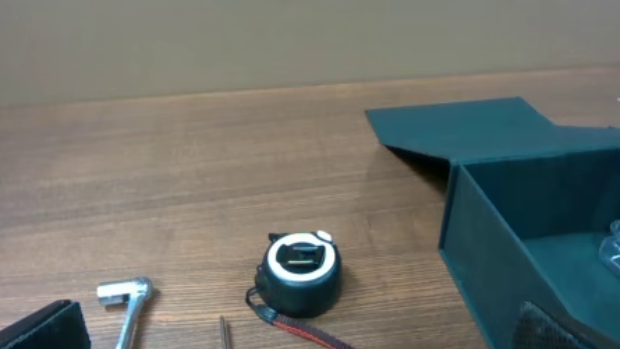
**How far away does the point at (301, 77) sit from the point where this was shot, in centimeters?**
The camera is 61.3 cm from the point at (301, 77).

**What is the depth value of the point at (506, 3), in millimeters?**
It's 582 mm away.

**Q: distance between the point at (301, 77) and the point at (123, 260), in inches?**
roughly 14.0 in

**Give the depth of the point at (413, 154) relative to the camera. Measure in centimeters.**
Maybe 46.3 cm.

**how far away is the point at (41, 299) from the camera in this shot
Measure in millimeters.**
319 mm or so.

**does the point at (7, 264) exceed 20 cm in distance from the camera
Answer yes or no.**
Yes.

